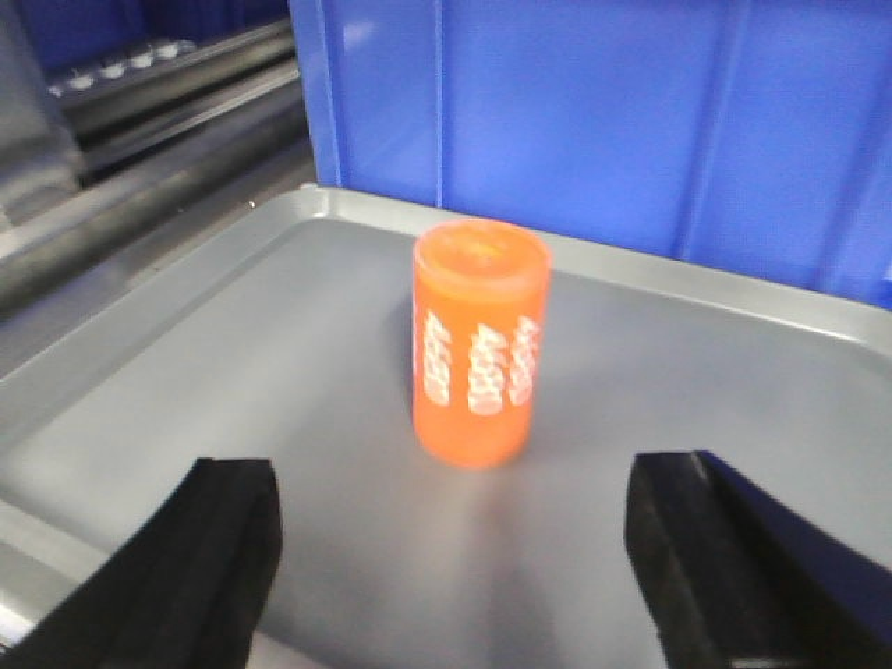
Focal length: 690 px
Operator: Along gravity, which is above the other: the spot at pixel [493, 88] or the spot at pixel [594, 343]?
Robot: the spot at pixel [493, 88]
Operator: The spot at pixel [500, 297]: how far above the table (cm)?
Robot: 7.7 cm
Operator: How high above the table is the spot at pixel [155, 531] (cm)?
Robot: 12.7 cm
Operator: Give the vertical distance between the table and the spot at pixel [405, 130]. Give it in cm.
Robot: 5.5 cm
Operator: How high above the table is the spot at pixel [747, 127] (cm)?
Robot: 8.4 cm
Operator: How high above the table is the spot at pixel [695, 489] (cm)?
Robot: 12.6 cm
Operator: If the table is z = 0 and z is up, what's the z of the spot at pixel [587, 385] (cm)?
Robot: 0.0 cm
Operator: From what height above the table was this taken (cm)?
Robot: 20.5 cm
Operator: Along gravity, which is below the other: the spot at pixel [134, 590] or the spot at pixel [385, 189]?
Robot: the spot at pixel [385, 189]
